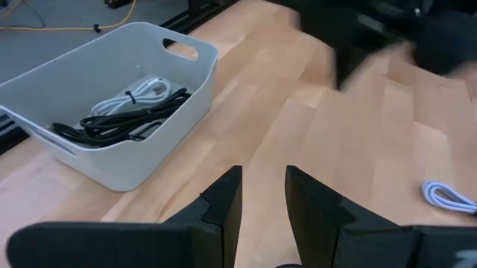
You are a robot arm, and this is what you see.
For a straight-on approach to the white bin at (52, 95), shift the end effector 22.8 centimetres left and 0.6 centimetres up.
